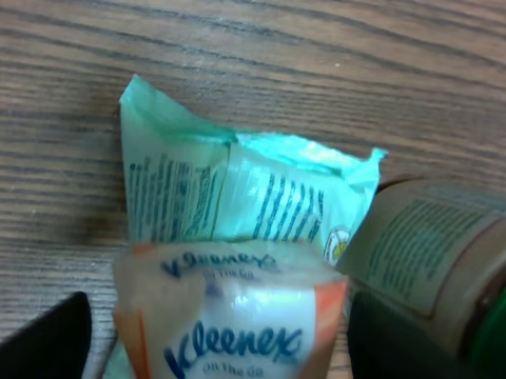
Tell me the distance from the viewpoint to the packet near (228, 184). Answer in a sentence.
The z-distance from the camera to the packet near (228, 184) is 8.9 centimetres.
In the gripper frame, how far must I translate up or down so I'm aligned with the packet near (228, 184)? Answer in a sentence.
Seen from the wrist camera, the packet near (228, 184) sits off the gripper axis vertically, at 3.4 centimetres up.
Which way, and how far, should the hand shift sideways to be centered on the packet near (228, 184)? Answer in a sentence.
To be in line with the packet near (228, 184), the fingertips should slide 0.5 centimetres to the right.
